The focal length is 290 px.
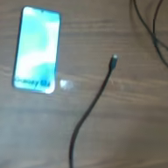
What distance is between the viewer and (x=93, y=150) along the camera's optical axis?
52.9 cm

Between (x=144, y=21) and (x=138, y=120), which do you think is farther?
(x=144, y=21)

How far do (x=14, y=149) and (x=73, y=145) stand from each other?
107 millimetres

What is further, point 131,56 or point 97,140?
point 131,56

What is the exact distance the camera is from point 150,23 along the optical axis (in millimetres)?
637

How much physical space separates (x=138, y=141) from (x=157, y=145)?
1.67 inches

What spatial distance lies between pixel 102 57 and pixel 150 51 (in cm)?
11.3

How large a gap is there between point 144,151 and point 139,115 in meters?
0.073

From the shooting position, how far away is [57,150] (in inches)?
19.82

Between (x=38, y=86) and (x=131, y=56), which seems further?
(x=131, y=56)

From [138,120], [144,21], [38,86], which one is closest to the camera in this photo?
[38,86]

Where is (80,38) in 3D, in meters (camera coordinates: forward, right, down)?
(0.568, -0.009, -0.090)

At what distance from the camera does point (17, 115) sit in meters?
0.491

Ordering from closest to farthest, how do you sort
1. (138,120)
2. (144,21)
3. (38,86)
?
(38,86)
(138,120)
(144,21)

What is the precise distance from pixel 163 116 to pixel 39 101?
0.857 ft

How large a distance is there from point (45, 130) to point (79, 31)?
20.6cm

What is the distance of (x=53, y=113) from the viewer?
1.692 feet

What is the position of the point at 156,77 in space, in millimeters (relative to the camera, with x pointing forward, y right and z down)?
(614, 150, -13)

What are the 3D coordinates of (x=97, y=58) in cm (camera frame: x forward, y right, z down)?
(57.2, 2.5, -4.9)

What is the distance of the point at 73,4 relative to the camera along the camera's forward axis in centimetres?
57.8

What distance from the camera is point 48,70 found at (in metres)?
0.522

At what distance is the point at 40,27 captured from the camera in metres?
0.533

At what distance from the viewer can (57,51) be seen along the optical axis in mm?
543
